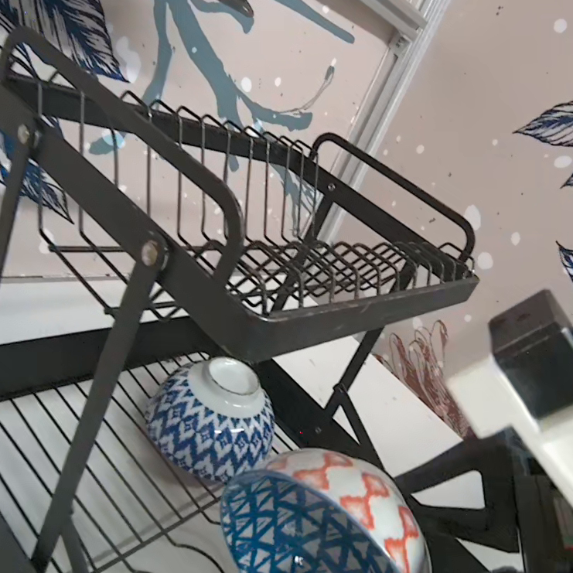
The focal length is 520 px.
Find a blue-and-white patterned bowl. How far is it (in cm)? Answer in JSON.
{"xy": [209, 425], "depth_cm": 41.3}
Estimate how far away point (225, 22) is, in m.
0.604
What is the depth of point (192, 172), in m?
0.185
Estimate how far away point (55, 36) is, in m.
0.492
